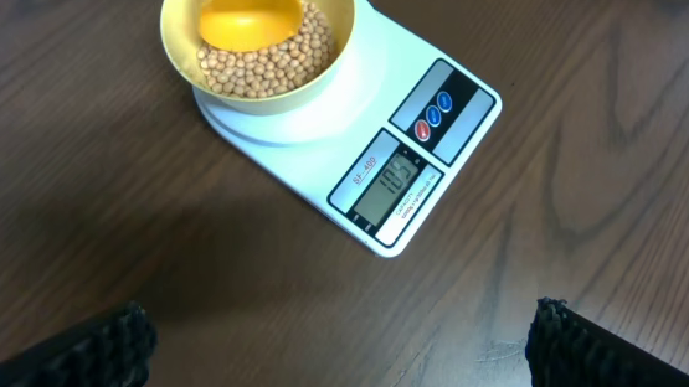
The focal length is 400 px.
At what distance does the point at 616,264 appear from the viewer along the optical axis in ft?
0.921

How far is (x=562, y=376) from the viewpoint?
0.283 ft

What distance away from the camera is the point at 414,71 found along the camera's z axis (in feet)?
0.979

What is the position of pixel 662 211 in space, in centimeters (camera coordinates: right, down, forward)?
(23.2, 1.3, 29.1)

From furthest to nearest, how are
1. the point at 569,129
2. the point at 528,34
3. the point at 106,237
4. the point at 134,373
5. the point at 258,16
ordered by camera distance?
the point at 528,34 > the point at 569,129 > the point at 106,237 > the point at 258,16 > the point at 134,373

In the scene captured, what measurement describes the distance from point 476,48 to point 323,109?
149 mm

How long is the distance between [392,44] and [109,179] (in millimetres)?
234

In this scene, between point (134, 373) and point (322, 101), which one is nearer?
point (134, 373)

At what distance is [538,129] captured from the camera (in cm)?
30.9

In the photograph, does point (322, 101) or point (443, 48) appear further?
point (443, 48)

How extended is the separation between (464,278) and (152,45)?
30.6 centimetres

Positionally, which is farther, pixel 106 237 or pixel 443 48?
pixel 443 48

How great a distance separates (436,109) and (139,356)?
0.249m

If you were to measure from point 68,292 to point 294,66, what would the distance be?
21.7 centimetres

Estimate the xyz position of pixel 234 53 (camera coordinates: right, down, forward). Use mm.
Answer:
(-74, -94, 268)

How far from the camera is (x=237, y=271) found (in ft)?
0.910

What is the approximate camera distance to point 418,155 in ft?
0.934

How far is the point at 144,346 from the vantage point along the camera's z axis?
0.325ft

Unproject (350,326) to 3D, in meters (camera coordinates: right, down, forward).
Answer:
(0.004, 0.088, 0.268)

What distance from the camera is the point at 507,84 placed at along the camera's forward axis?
1.049 feet

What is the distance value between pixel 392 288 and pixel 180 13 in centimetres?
22.9

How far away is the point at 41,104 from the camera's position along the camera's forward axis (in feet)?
1.028

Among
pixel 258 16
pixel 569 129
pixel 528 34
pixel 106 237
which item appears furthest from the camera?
pixel 528 34
